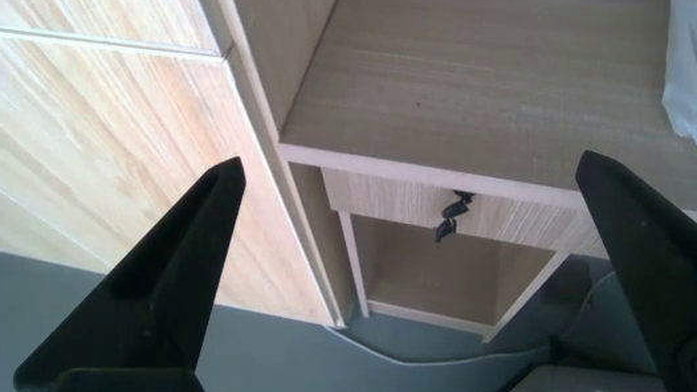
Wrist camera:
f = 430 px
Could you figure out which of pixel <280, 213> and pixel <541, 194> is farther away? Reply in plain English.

Probably pixel <280, 213>.

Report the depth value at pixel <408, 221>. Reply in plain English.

It's 50.9 cm away.

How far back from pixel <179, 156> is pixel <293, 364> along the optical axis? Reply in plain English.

Around 57.0 cm, I think.

